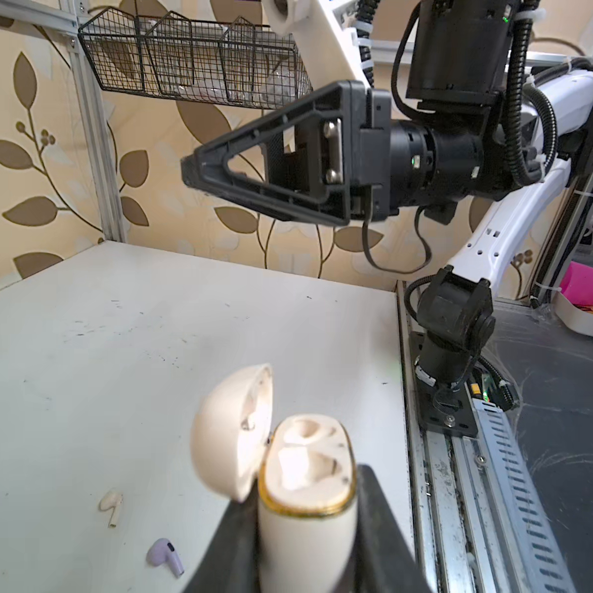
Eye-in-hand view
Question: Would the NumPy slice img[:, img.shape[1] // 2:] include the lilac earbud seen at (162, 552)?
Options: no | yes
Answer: no

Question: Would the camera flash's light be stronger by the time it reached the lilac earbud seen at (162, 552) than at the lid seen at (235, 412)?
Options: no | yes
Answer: no

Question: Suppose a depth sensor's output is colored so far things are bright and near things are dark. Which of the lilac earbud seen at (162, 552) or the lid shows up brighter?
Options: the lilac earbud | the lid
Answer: the lilac earbud

